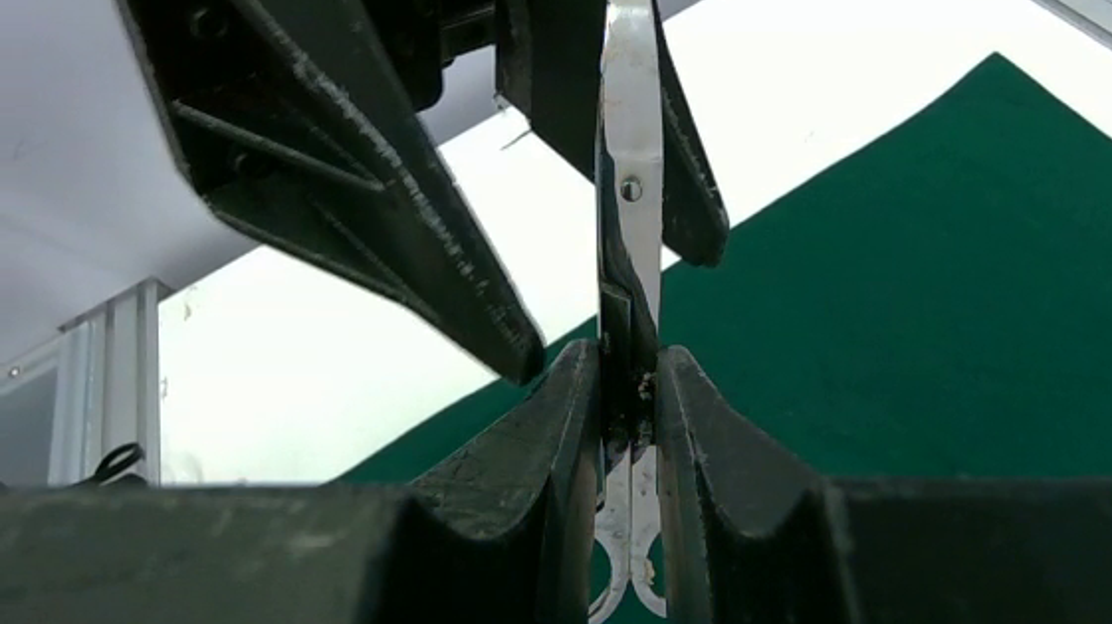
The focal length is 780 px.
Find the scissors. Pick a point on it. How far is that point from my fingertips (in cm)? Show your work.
Where the fingertips would meet: pixel (614, 349), depth ≈ 14.9 cm
Scissors: pixel (627, 129), depth ≈ 12.9 cm
Ahead = object depth − fingertip depth = 12.9 − 14.9 = -2.0 cm
Right of the fingertips ≈ 0.2 cm
Down from the fingertips ≈ -3.9 cm
Total distance = √(ahead² + right² + down²) = √((-2.0)² + 0.2² + (-3.9)²) = 4.4 cm
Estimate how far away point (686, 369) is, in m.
0.13
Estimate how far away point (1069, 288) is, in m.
0.41
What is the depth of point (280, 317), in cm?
58.6
